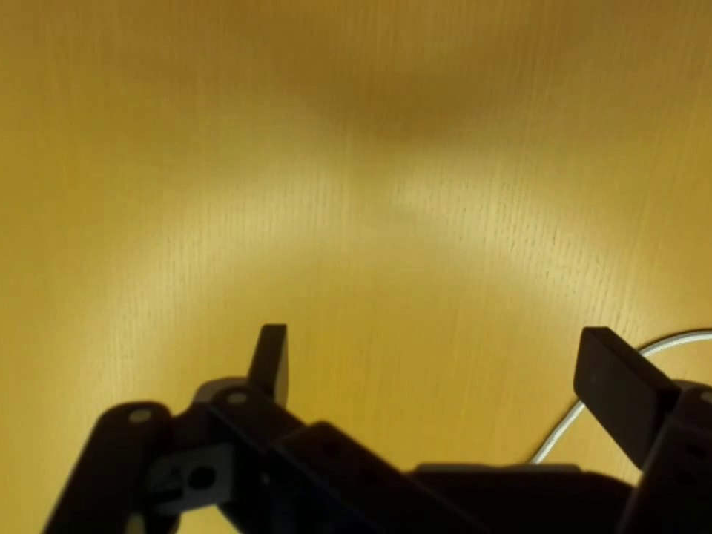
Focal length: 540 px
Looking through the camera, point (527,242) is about 40.4 cm away.
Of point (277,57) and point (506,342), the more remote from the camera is point (506,342).
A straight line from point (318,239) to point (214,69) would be 14.0 cm long.
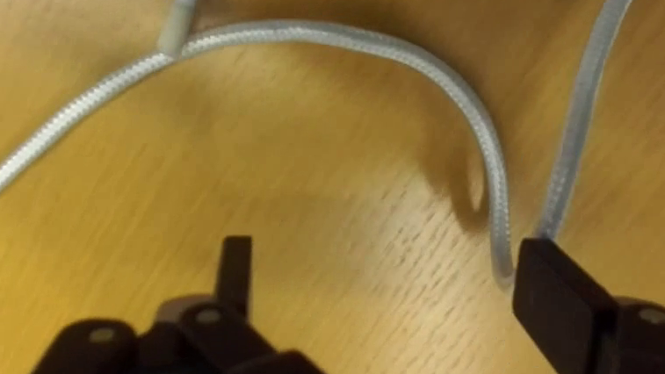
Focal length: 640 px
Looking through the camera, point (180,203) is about 21.4 cm away.
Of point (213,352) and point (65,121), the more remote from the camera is point (65,121).
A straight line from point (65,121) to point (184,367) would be 12.1 cm long.
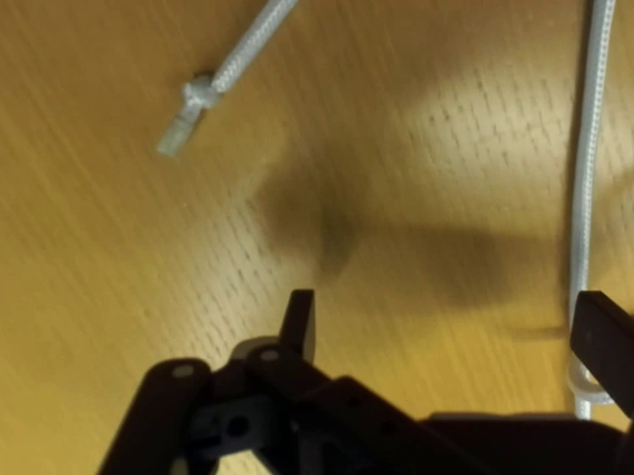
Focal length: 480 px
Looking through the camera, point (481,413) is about 20.2 cm away.
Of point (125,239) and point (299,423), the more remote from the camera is point (125,239).
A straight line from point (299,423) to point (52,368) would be 15.5 cm long.
